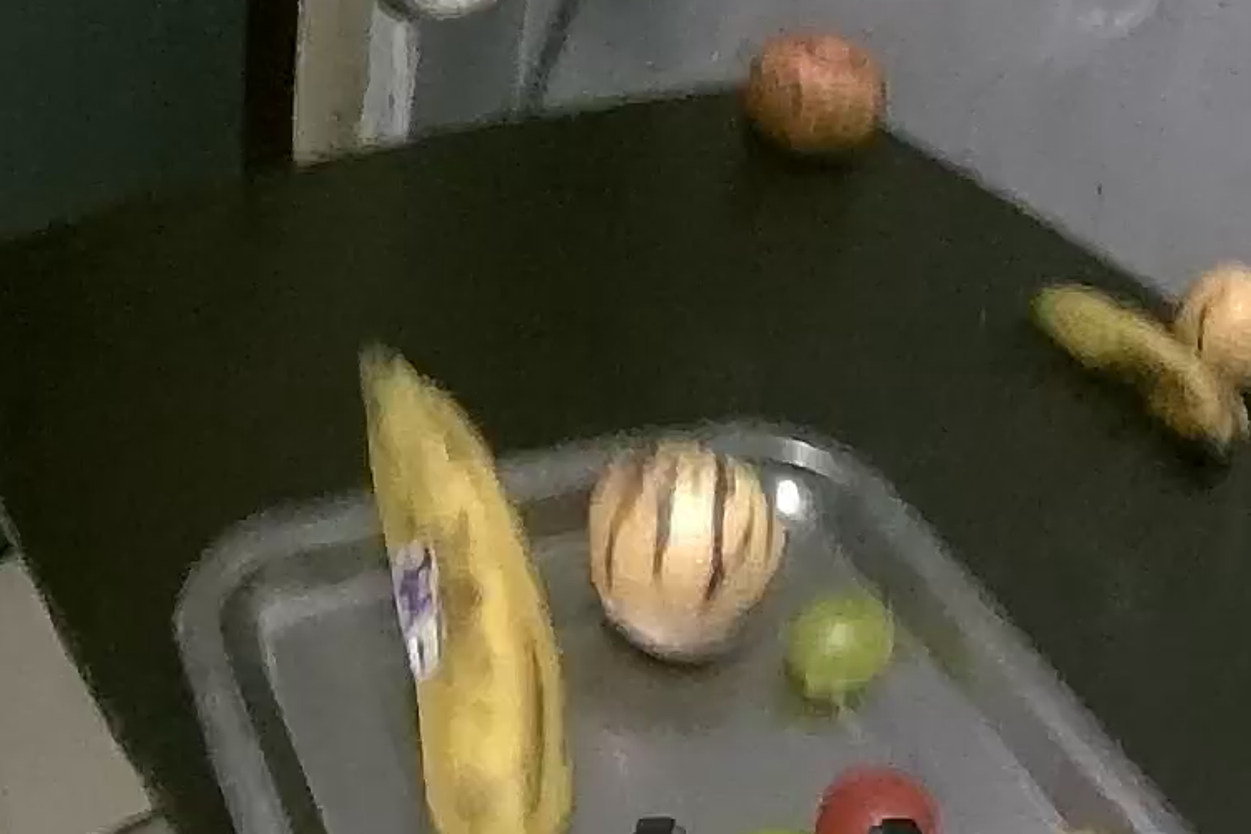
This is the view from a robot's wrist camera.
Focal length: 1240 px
I'd like to know the width of the striped tan fruit at column 683, row 532. Answer in a sentence. Answer: The width across the striped tan fruit at column 683, row 532 works out to 0.048 m.
What depth would a depth sensor at the camera report for the banana at column 472, row 607? Answer in a sentence. Answer: The estimated depth of the banana at column 472, row 607 from the camera is 0.276 m.
Checking: how far is the banana at column 472, row 607 from the striped tan fruit at column 683, row 532? Answer in a sentence. Answer: Going straight from the banana at column 472, row 607 to the striped tan fruit at column 683, row 532 covers 0.052 m.
What distance is the striped tan fruit at column 683, row 532 from the camera at? Answer in a sentence. Answer: The picture puts the striped tan fruit at column 683, row 532 at a depth of 0.290 m.
